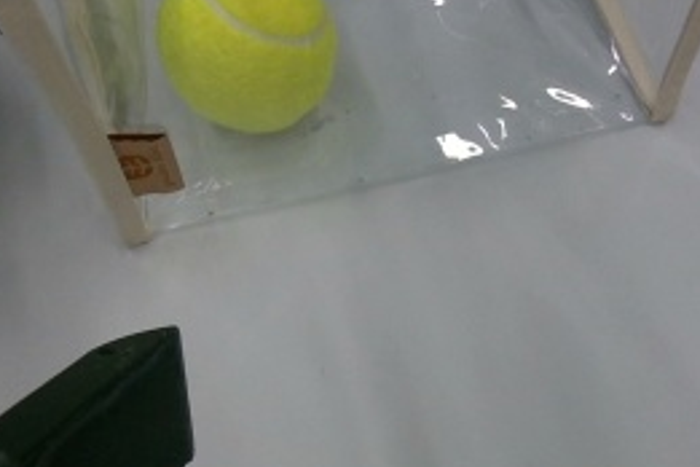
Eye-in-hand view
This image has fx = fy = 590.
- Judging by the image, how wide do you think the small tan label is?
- 0.7 inches
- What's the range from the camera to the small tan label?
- 7.6 inches
